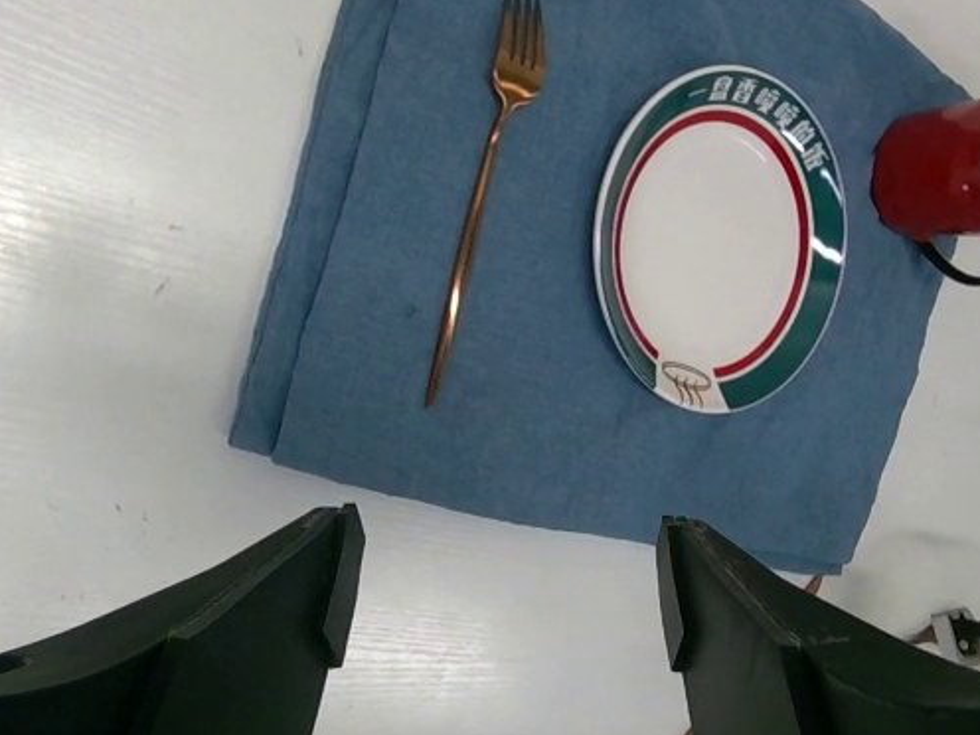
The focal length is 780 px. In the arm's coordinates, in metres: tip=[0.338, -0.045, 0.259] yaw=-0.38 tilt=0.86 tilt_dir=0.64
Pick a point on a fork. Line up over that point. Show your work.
Fork: at (479, 198)
Going straight down, the gripper lands at: (247, 398)
Offset right in the picture: about 0.116 m
Offset up in the picture: about 0.095 m
Picture right, in the arm's axes = (cos(yaw), sin(yaw)) = (cos(-0.38), sin(-0.38)) = (0.929, -0.371)
Picture up, in the arm's axes = (-sin(yaw), cos(yaw)) = (0.371, 0.929)
Move = offset right * picture right + offset up * picture up = 0.116 * (0.929, -0.371) + 0.095 * (0.371, 0.929) = (0.143, 0.045) m
New position = tip + move = (0.338, -0.045) + (0.143, 0.045) = (0.481, 0.000) m
Length of the move = sqrt(0.143^2 + 0.045^2) = 0.150 m
Lined up before the move (within 0.02 m)? 0.150 >= 0.02, so no
